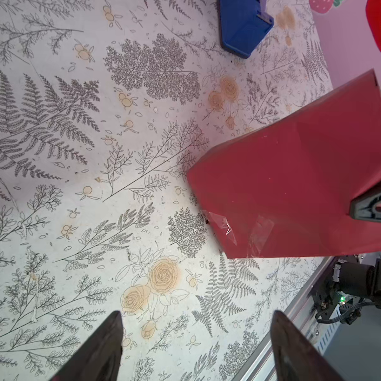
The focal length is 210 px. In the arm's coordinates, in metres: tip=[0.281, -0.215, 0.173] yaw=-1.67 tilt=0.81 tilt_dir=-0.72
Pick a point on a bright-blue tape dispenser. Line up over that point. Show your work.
Bright-blue tape dispenser: at (242, 26)
Going straight down, the gripper lands at: (116, 272)
Offset right in the picture: about 0.150 m
Offset up in the picture: about 0.324 m
Picture right, in the arm's axes = (cos(yaw), sin(yaw)) = (cos(-1.67), sin(-1.67)) = (-0.099, -0.995)
Picture up, in the arm's axes = (-sin(yaw), cos(yaw)) = (0.995, -0.099)
Move = offset right * picture right + offset up * picture up = 0.150 * (-0.099, -0.995) + 0.324 * (0.995, -0.099) = (0.308, -0.181) m
New position = tip + move = (0.281, -0.215) + (0.308, -0.181) = (0.589, -0.396) m
Length of the move = sqrt(0.308^2 + (-0.181)^2) = 0.357 m
Lined up before the move (within 0.02 m)? 0.357 >= 0.02, so no
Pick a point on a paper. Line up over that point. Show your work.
Paper: at (281, 184)
Going straight down, the gripper lands at: (116, 272)
Offset right in the picture: about 0.114 m
Offset up in the picture: about 0.079 m
Picture right, in the arm's axes = (cos(yaw), sin(yaw)) = (cos(-1.67), sin(-1.67)) = (-0.099, -0.995)
Picture up, in the arm's axes = (-sin(yaw), cos(yaw)) = (0.995, -0.099)
Move = offset right * picture right + offset up * picture up = 0.114 * (-0.099, -0.995) + 0.079 * (0.995, -0.099) = (0.067, -0.121) m
New position = tip + move = (0.281, -0.215) + (0.067, -0.121) = (0.348, -0.336) m
Length of the move = sqrt(0.067^2 + (-0.121)^2) = 0.138 m
Lined up before the move (within 0.02 m)? 0.138 >= 0.02, so no
